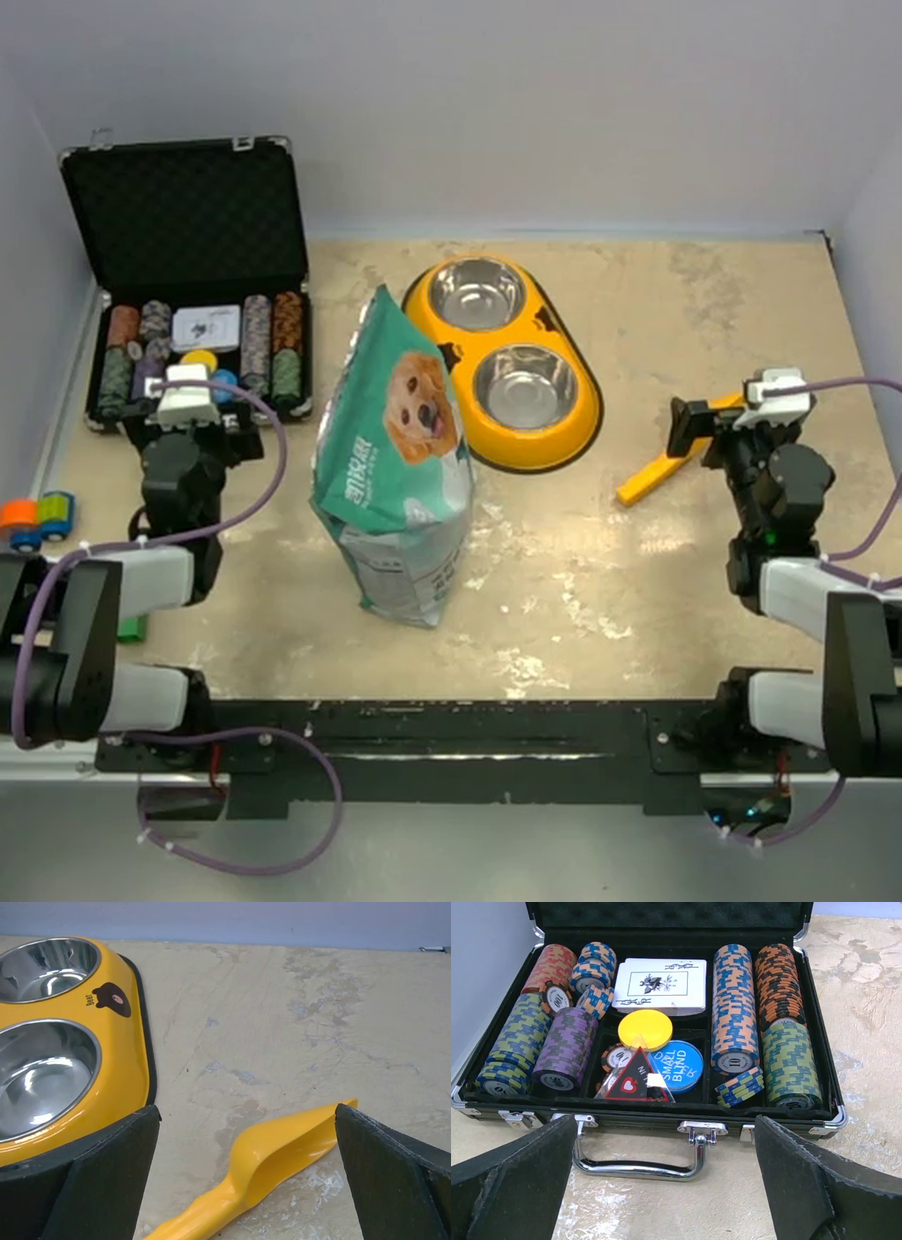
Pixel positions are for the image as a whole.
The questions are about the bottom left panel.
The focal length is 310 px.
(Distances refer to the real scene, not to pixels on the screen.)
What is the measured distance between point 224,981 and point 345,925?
0.706 ft

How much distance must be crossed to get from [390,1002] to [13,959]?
0.490 metres

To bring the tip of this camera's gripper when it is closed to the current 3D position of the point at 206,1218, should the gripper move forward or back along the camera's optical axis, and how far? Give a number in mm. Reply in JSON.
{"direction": "forward", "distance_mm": 61}

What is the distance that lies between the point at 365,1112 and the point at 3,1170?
284mm

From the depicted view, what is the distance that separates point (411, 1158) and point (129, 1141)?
0.093 m

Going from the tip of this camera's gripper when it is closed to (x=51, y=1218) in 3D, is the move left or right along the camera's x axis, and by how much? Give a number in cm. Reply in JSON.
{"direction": "left", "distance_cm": 4.9}

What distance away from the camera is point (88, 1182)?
0.283ft

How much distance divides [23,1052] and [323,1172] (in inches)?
12.63

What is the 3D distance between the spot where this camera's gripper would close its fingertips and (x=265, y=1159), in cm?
7.1

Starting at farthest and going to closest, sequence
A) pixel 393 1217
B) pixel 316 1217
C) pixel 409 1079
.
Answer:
pixel 409 1079
pixel 316 1217
pixel 393 1217

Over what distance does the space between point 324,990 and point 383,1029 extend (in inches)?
3.75

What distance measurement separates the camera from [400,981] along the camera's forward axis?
40.7 centimetres

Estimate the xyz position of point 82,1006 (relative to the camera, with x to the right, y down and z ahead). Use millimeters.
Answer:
(-154, -69, 341)

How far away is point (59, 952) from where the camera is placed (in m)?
0.429

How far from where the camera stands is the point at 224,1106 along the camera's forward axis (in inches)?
11.91

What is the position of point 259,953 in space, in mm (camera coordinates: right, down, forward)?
(53, -180, 465)

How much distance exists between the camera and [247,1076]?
324mm

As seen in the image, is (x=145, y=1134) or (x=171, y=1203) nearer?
(x=145, y=1134)

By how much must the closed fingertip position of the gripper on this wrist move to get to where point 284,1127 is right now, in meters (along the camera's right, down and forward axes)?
(0.034, 0.013, 0.073)

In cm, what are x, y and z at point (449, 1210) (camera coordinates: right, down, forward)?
(4.7, 2.9, 6.0)

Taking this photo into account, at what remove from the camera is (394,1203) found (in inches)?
3.30

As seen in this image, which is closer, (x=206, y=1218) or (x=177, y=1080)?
(x=206, y=1218)

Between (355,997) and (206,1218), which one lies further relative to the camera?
(355,997)

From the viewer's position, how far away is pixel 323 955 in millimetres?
452

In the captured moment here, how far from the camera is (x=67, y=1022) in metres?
0.325

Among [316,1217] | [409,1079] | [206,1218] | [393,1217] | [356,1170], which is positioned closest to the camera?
[393,1217]

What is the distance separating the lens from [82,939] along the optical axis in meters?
0.424
